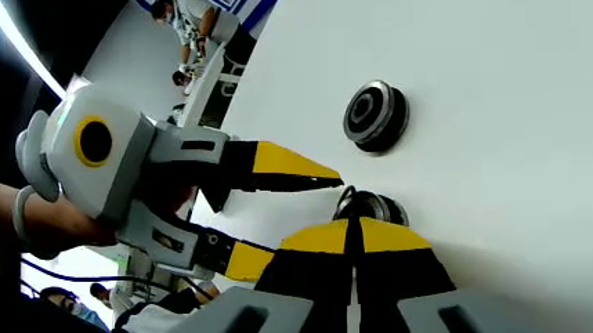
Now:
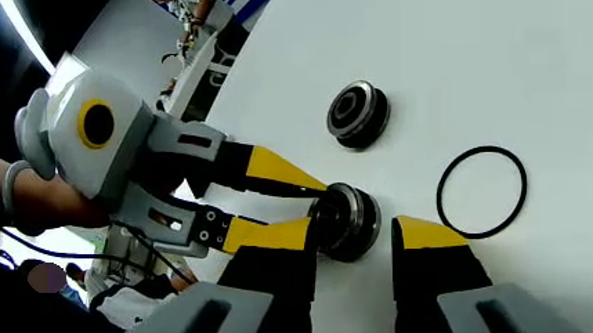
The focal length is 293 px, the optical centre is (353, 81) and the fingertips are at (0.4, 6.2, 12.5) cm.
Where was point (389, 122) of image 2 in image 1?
[409, 122]
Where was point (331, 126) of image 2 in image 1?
[348, 131]
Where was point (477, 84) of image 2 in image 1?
[495, 77]
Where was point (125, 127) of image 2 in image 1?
[124, 142]
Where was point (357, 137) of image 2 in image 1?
[377, 140]
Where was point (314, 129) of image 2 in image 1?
[331, 134]
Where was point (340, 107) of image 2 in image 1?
[357, 110]
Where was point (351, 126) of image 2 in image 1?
[370, 129]
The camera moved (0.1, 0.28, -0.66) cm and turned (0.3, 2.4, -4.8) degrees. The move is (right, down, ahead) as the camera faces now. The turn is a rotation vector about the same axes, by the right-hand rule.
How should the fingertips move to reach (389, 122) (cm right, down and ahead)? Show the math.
Same point in image 1: (409, 122)
Lens distortion: small
With the camera's turn undone = (409, 122) rotated by (-0.3, -2.4, 4.8) degrees = (393, 127)
Disparity in y = 127 - 122 = 5 px, too small to triangulate
Depth by eye: about 18.3 cm
Right of the camera = (x - centre x) * depth / focal length = (389 - 353) * 18.3 / 293 = 2.2 cm
Down from the camera = (y - centre y) * depth / focal length = (122 - 81) * 18.3 / 293 = 2.6 cm
Offset = (right, down, depth) - fingertips = (2.2, 2.6, 18.3) - (0.4, 6.2, 12.5) = (1.8, -3.6, 5.8) cm
Would the fingertips close on that exact spot? no
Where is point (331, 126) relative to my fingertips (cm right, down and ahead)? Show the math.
Same point in image 1: (348, 131)
Lens distortion: small
With the camera's turn undone = (348, 131) rotated by (-0.3, -2.4, 4.8) degrees = (331, 132)
Disparity in y = 132 - 126 = 6 px, too small to triangulate
Depth by eye: about 19.3 cm
Right of the camera = (x - centre x) * depth / focal length = (331 - 353) * 19.3 / 293 = -1.4 cm
Down from the camera = (y - centre y) * depth / focal length = (126 - 81) * 19.3 / 293 = 3.0 cm
Offset = (right, down, depth) - fingertips = (-1.4, 3.0, 19.3) - (0.4, 6.2, 12.5) = (-1.8, -3.2, 6.8) cm
Would the fingertips close on that exact spot? no
